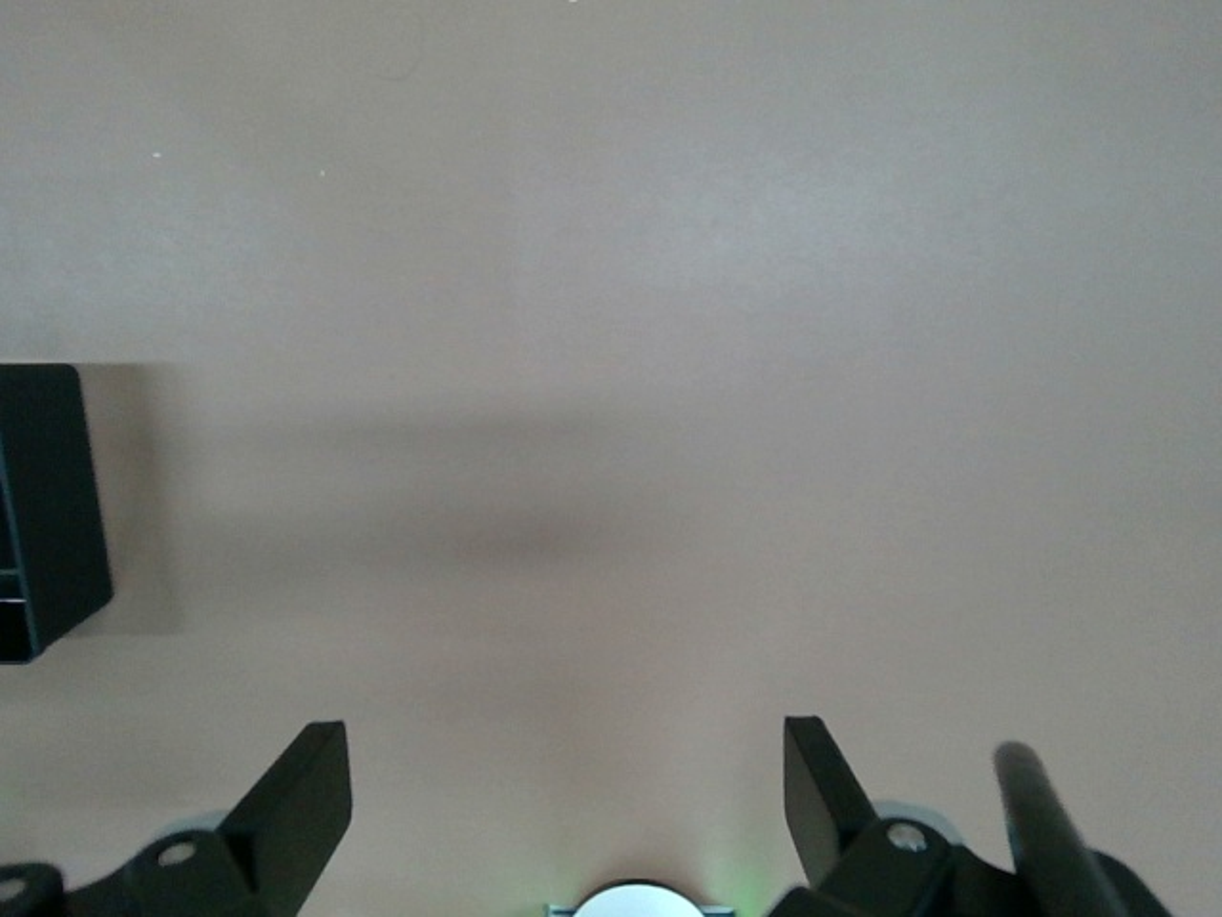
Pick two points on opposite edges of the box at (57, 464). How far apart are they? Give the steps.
Physical size: about 23.1 cm
Opposite edges: (57, 365), (57, 640)
Size in the image = 640 - 365 = 275 px
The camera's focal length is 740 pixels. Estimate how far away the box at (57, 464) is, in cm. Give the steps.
Depth = focal length * physical size / size in the image = 740 * 23.1 / 275 = 62.2 cm
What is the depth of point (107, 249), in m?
0.625
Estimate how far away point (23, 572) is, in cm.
57.4
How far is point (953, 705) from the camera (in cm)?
67.2
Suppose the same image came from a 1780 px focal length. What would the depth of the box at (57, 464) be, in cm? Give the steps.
Depth = focal length * physical size / size in the image = 1780 * 23.1 / 275 = 149.5 cm
